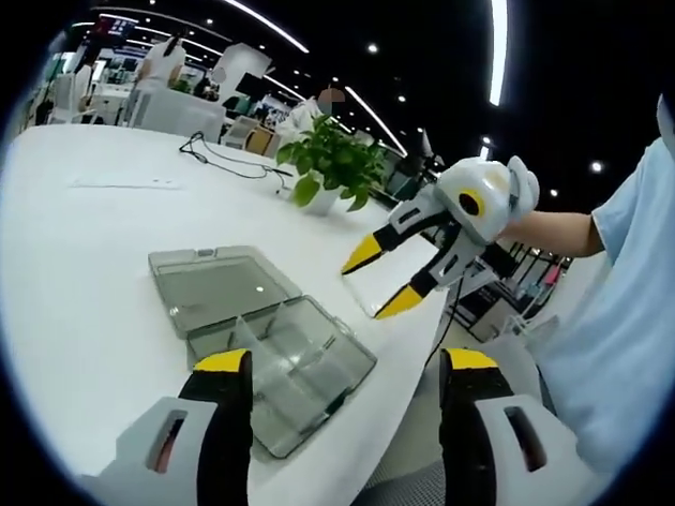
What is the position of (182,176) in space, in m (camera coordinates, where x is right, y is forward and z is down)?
(-0.386, 0.442, -0.189)

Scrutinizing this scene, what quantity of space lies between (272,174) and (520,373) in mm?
1003

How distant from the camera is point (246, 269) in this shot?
278mm

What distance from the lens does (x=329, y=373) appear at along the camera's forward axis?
0.23 metres

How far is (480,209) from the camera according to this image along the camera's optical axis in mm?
152

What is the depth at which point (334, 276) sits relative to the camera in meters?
0.45

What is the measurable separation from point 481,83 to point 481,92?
0.21 meters

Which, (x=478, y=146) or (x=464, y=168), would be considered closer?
(x=464, y=168)

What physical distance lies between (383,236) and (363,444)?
21.5cm

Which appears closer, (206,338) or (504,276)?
(206,338)

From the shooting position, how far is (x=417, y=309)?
1.683 feet

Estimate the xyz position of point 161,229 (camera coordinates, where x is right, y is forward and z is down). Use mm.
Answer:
(-267, 264, -35)

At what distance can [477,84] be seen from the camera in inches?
80.16

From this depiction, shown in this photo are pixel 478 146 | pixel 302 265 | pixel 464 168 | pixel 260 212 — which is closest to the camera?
pixel 464 168

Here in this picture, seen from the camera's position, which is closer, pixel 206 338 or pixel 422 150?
pixel 206 338

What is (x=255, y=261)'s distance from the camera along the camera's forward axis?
303 mm

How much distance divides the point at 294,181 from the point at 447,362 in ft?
3.26

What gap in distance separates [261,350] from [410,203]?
194 mm

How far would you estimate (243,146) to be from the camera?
269.8 cm

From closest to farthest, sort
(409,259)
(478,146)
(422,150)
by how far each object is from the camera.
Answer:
(409,259), (422,150), (478,146)

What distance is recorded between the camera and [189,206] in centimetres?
36.0

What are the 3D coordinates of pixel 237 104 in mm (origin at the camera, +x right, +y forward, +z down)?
(-1687, 2895, -2461)

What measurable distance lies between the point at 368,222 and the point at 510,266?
264.0 cm
